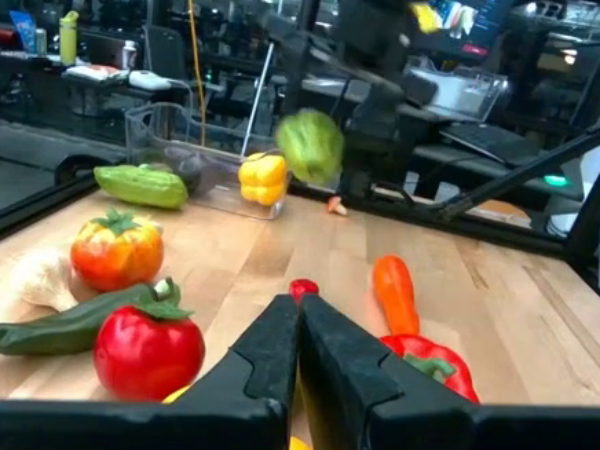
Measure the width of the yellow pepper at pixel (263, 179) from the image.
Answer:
Approx. 70 mm.
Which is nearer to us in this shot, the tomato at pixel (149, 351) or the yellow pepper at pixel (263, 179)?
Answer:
The tomato.
